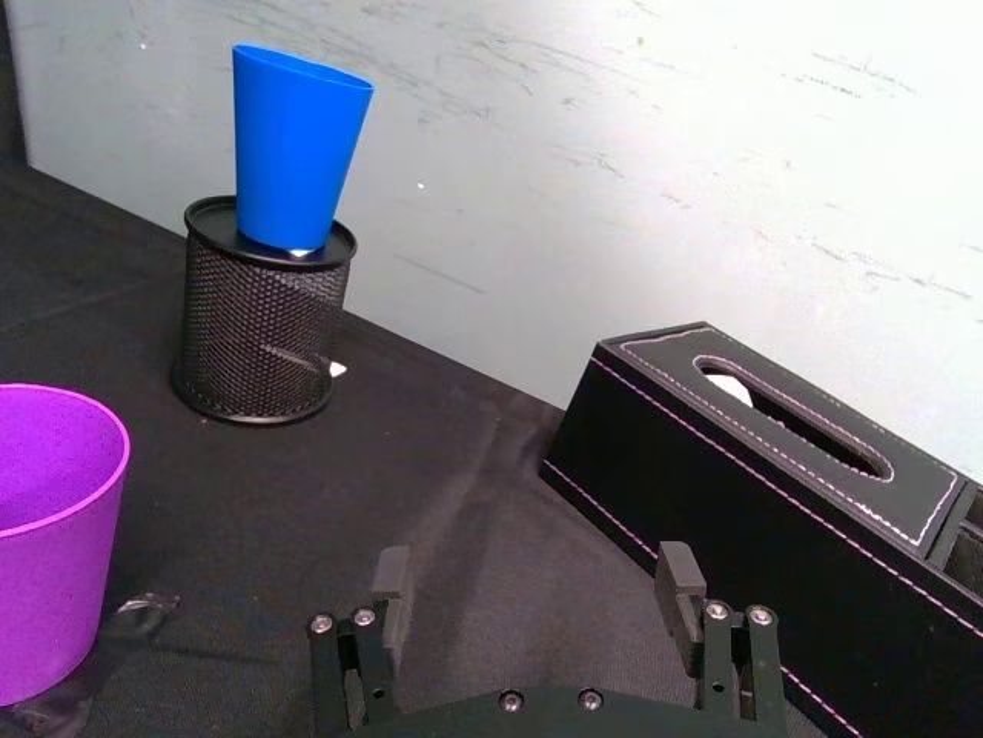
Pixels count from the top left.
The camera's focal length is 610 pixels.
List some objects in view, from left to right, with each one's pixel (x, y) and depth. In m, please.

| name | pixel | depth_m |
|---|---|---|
| purple cup | [65, 455] | 0.195 |
| black mesh pen holder | [260, 325] | 0.294 |
| blue cup | [298, 122] | 0.259 |
| black leather tissue box | [867, 548] | 0.245 |

